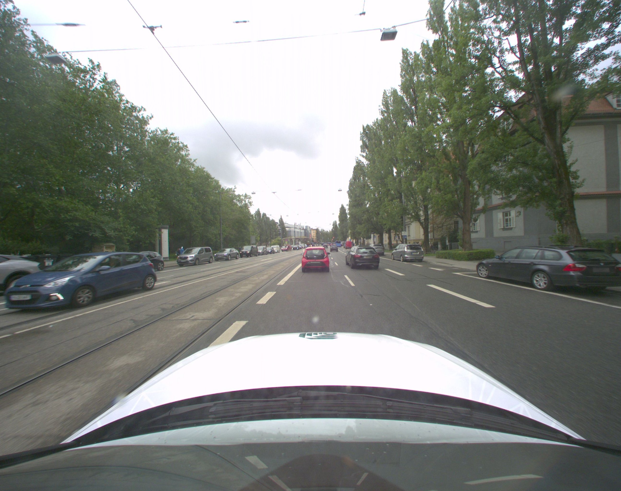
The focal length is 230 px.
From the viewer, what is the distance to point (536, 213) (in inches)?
834

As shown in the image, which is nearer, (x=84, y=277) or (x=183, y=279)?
(x=84, y=277)

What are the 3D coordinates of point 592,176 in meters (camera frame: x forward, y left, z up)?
(20.52, -24.53, 5.91)

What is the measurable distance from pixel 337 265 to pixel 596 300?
1251 cm

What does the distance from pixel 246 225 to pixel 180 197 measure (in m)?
37.1

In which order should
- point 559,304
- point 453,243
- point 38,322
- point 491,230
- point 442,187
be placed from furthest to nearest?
point 453,243 → point 491,230 → point 442,187 → point 559,304 → point 38,322

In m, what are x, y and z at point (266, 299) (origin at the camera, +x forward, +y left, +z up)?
(6.64, 1.38, -1.56)

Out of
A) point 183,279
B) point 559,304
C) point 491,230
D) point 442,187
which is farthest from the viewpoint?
point 491,230

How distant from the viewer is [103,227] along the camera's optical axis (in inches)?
808

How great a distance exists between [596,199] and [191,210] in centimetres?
4342

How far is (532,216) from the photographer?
21.5 meters

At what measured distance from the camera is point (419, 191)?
2334cm

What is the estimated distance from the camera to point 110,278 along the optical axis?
724cm

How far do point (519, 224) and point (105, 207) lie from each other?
135 feet

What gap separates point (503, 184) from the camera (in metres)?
13.5

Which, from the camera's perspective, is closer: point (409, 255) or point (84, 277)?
point (84, 277)

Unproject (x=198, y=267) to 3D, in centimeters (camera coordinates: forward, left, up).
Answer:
(2001, 1007, -198)

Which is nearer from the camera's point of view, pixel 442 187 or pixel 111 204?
pixel 442 187

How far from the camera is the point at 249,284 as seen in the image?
9.38m

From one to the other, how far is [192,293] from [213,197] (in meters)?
42.5

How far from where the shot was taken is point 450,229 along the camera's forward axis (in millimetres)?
43203

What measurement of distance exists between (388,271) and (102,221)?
25554 mm

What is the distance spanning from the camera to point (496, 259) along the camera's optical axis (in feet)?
31.2
